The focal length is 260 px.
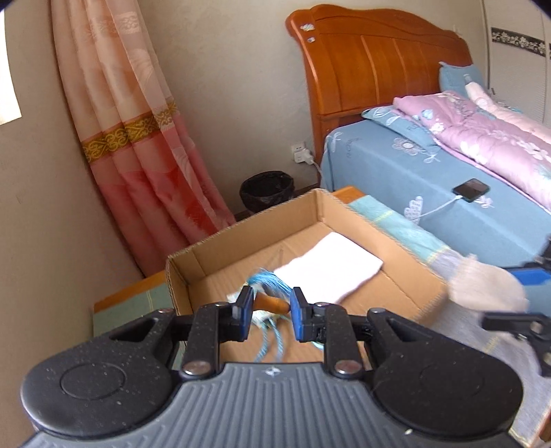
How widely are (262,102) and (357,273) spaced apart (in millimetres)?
1041

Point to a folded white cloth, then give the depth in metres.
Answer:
(331, 269), 0.324 metres

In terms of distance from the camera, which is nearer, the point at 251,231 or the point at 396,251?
the point at 396,251

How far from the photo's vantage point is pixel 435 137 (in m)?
0.82

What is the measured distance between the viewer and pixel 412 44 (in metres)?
1.06

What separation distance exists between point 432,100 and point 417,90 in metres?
0.40

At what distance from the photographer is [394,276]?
0.29 metres

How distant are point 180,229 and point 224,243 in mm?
478

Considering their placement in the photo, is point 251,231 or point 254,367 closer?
point 254,367

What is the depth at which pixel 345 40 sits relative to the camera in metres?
0.94

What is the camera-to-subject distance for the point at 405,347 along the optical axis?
0.210 feet

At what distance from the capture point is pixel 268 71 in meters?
1.02

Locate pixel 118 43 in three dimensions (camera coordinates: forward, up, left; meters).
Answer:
(0.451, 0.501, 0.409)

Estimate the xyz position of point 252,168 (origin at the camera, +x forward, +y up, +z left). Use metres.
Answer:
(1.249, 0.312, 0.097)

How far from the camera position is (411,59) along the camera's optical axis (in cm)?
108.1

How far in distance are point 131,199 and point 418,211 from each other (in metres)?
0.90

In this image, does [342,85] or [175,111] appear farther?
[342,85]

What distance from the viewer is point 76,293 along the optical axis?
0.33m
